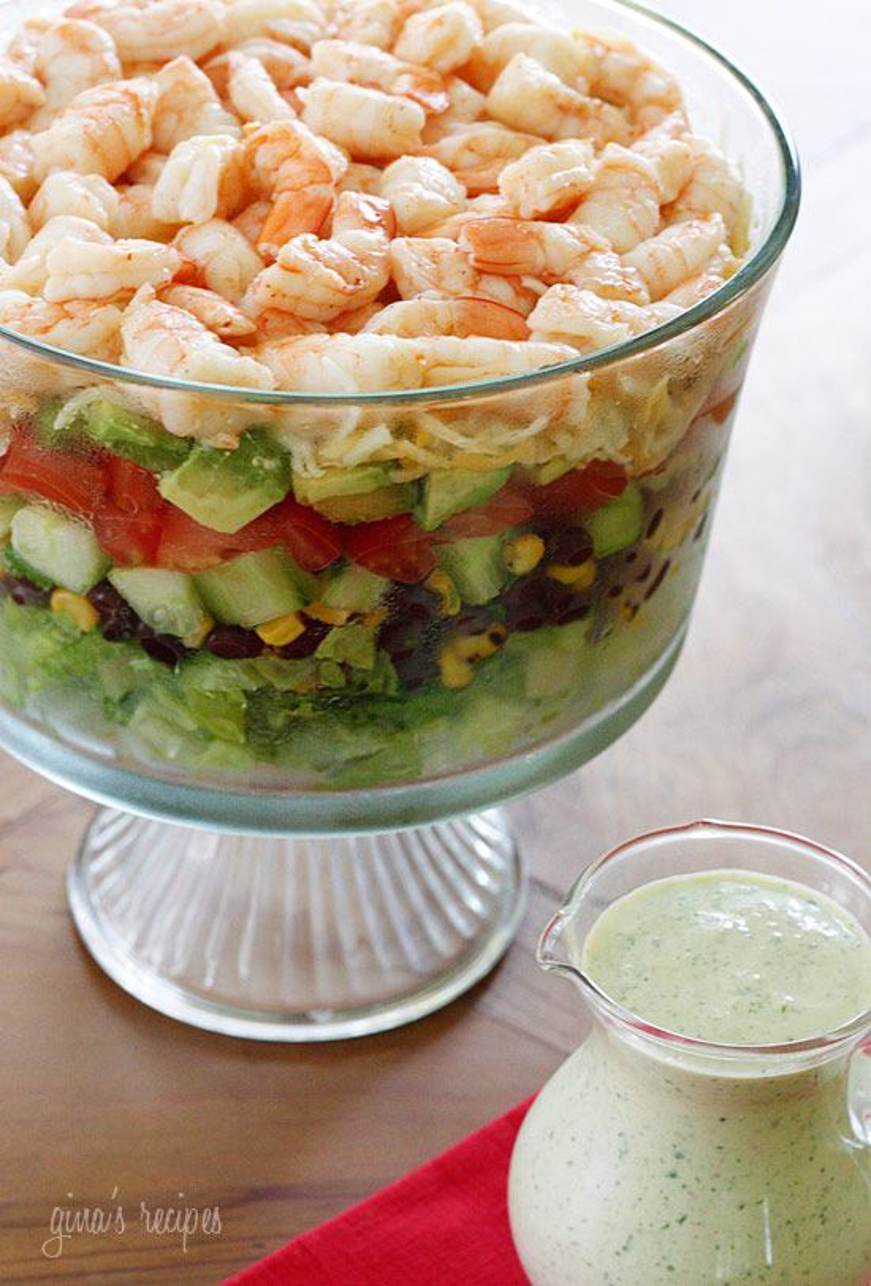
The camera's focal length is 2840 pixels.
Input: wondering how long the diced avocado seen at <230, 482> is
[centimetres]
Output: 2.5 centimetres
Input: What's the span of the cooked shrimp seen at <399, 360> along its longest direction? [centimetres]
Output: 6.4 centimetres
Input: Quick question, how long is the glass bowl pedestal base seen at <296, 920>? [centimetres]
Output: 11.7 centimetres
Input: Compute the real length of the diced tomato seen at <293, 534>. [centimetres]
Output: 1.9 centimetres
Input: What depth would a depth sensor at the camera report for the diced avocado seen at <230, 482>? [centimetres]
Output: 56.9 centimetres
